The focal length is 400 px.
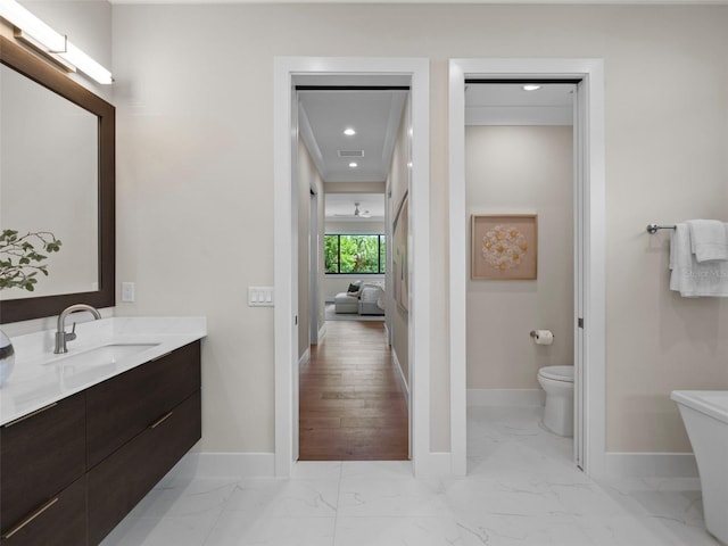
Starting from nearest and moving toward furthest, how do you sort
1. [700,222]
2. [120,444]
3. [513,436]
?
[120,444]
[700,222]
[513,436]

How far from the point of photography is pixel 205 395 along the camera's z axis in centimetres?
227

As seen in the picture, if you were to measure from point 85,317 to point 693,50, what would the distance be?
3.52 m

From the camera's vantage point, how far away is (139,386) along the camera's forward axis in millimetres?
1663

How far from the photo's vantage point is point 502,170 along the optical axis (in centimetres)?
342

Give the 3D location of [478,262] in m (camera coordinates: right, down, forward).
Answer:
(0.97, -0.09, 3.43)

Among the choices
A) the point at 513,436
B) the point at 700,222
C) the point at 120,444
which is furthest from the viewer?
the point at 513,436

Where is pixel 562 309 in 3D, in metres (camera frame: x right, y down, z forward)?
(1.69, 0.31, 3.43)

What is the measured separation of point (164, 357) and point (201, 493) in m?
0.79

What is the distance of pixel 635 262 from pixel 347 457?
2020 millimetres

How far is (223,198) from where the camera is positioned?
2.25 m

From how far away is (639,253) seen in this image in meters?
2.26

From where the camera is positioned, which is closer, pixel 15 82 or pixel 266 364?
pixel 15 82

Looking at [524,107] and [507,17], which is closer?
[507,17]

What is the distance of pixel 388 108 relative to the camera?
12.9ft

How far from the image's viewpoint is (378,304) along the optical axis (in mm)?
8969

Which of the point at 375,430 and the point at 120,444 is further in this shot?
the point at 375,430

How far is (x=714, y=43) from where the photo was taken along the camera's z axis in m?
2.23

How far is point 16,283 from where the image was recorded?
155 cm

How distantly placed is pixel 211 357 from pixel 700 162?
9.62 feet

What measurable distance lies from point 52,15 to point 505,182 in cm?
308

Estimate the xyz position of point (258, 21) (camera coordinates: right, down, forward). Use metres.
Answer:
(-0.58, -1.38, 2.22)

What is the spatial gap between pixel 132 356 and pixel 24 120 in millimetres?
1067
